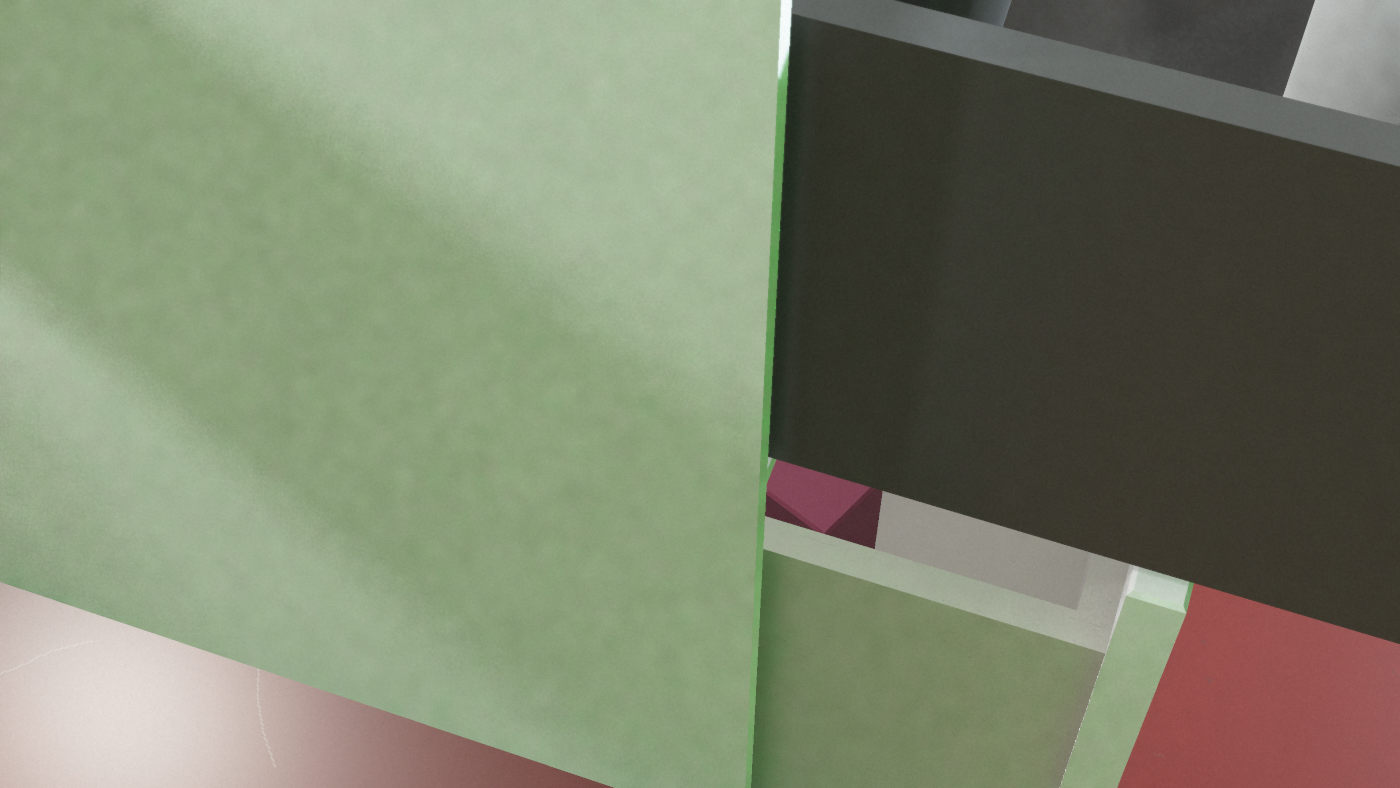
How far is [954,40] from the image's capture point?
30.8 centimetres

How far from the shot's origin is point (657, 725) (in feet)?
1.656

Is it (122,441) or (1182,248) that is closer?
(1182,248)

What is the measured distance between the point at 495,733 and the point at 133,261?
18.4cm

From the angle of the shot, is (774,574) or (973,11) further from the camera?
(774,574)

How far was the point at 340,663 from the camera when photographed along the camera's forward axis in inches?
21.37

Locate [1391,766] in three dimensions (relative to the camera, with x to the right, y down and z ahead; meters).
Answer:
(0.186, 0.100, 0.549)

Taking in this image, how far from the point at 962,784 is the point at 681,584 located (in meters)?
0.100

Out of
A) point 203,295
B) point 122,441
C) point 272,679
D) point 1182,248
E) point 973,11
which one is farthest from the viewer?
point 272,679

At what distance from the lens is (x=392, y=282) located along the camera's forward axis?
0.389 m

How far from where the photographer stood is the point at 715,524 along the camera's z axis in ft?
1.374

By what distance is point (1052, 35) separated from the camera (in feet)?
1.559

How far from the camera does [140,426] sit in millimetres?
474

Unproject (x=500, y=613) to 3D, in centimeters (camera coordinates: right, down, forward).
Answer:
(-4.7, 5.2, 48.6)

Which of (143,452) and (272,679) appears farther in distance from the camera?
(272,679)

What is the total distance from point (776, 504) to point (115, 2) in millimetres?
247

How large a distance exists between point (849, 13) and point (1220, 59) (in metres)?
0.188

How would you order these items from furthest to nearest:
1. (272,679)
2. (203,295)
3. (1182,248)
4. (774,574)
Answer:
1. (272,679)
2. (774,574)
3. (203,295)
4. (1182,248)

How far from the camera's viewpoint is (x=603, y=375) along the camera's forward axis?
39.0cm

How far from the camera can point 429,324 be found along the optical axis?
1.301 feet

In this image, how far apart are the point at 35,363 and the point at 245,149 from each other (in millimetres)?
124

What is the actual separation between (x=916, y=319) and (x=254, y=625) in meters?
0.252

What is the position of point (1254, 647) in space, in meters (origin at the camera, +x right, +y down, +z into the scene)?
(0.154, 0.071, 0.570)
